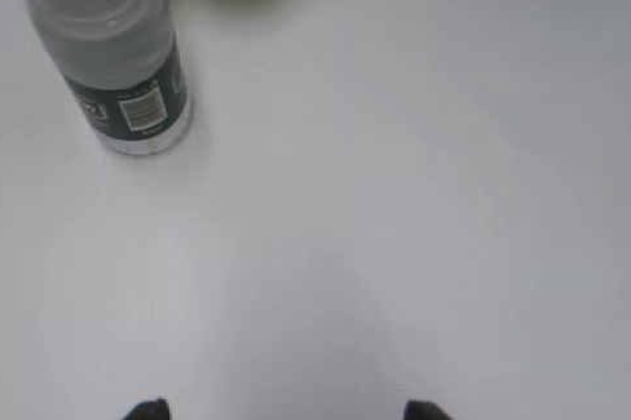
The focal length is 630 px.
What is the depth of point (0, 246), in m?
0.36
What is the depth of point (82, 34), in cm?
26.8
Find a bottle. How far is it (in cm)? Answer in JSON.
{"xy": [109, 40], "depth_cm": 27.2}
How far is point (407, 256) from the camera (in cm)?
36.0
